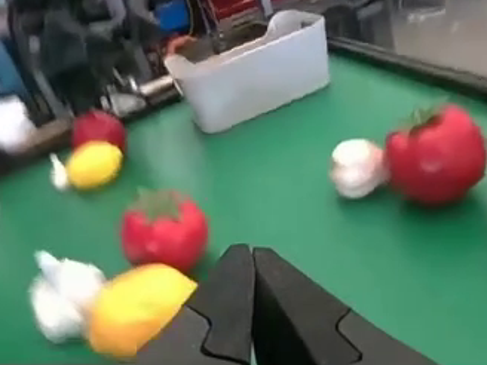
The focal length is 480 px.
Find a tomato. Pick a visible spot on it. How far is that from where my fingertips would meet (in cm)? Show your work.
Where the fingertips would meet: pixel (254, 264), depth ~ 10.9 cm
Tomato: pixel (437, 155), depth ~ 31.5 cm
Ahead = object depth - fingertip depth = 31.5 - 10.9 = 20.6 cm
Right of the fingertips ~ 14.0 cm
Down from the fingertips ~ -3.6 cm
Straight-line distance = sqrt(ahead**2 + right**2 + down**2) = sqrt(20.6**2 + 14.0**2 + (-3.6)**2) = 25.2 cm
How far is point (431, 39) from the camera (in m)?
2.973
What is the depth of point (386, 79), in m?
0.568
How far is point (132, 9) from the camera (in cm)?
57.1
